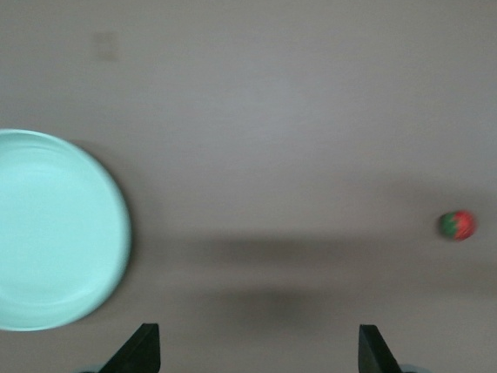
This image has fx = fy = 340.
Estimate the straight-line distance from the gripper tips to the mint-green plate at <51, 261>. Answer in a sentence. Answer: It's 29.6 centimetres.
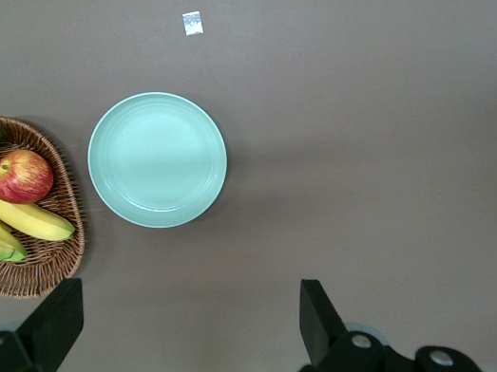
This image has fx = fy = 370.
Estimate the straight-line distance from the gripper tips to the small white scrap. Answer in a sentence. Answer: It's 42.1 centimetres.
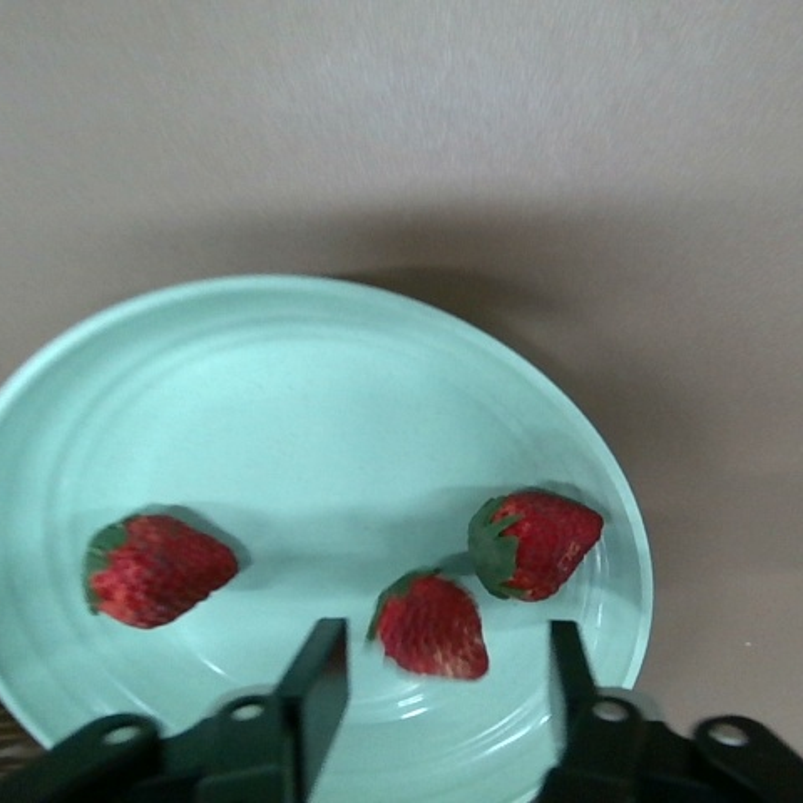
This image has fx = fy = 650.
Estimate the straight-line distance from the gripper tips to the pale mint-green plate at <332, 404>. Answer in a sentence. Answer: It's 7.5 centimetres.
